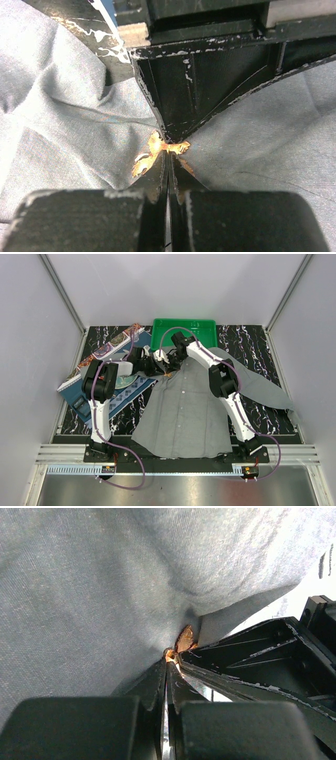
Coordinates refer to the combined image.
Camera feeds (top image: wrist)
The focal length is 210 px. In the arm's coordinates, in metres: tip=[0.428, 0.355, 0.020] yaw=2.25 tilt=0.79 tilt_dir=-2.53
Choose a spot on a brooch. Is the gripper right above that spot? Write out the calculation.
Brooch: at (151, 153)
Going straight down, the gripper lands at: (167, 153)
Gap right in the image ≈ -0.012 m
Gap up in the image ≈ 0.001 m
Image right, in the arm's axes = (cos(yaw), sin(yaw)) = (cos(2.25), sin(2.25)) = (-0.628, 0.778)
Image up, in the arm's axes = (-sin(yaw), cos(yaw)) = (-0.778, -0.628)
Move = gap right × image right + gap up × image up = -0.012 × (-0.628, 0.778) + 0.001 × (-0.778, -0.628) = (0.007, -0.010) m
Target = tip + move = (0.428, 0.355) + (0.007, -0.010) = (0.435, 0.345) m
Distance to move = √(0.007² + (-0.010)²) = 0.012 m
Lined up (within 0.02 m)? 0.012 < 0.02, so yes
